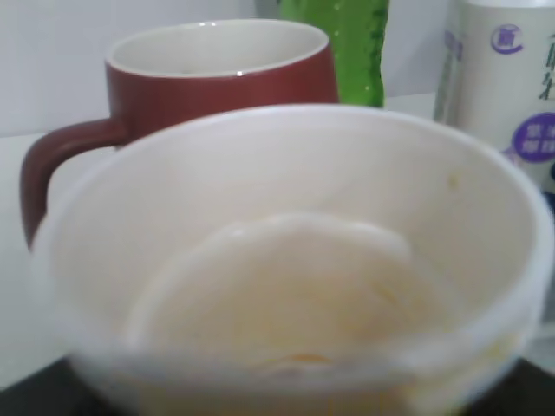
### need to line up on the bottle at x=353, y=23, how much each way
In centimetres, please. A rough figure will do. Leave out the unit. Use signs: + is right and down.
(+3, -8)

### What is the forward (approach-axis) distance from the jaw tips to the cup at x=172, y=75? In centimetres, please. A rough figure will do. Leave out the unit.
2

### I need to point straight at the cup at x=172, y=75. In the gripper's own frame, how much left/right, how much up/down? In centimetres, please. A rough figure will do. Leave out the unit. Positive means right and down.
(-3, -6)

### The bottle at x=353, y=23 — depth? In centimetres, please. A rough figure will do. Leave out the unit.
21

